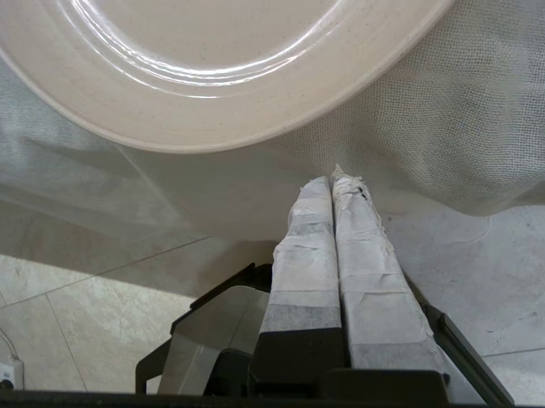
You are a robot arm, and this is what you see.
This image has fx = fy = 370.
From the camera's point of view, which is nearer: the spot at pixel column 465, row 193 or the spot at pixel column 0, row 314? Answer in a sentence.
Of the two, the spot at pixel column 465, row 193 and the spot at pixel column 0, row 314, the one nearest the camera is the spot at pixel column 465, row 193.
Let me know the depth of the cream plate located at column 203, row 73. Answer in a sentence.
The estimated depth of the cream plate located at column 203, row 73 from the camera is 15.9 centimetres.
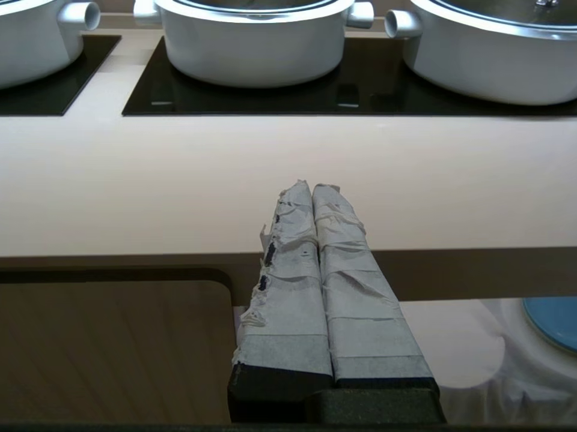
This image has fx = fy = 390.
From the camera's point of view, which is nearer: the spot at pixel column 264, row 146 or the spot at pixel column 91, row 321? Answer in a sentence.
Of the two, the spot at pixel column 264, row 146 and the spot at pixel column 91, row 321, the one nearest the camera is the spot at pixel column 91, row 321.
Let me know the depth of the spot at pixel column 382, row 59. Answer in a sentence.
The estimated depth of the spot at pixel column 382, row 59 from the camera is 73.8 centimetres.
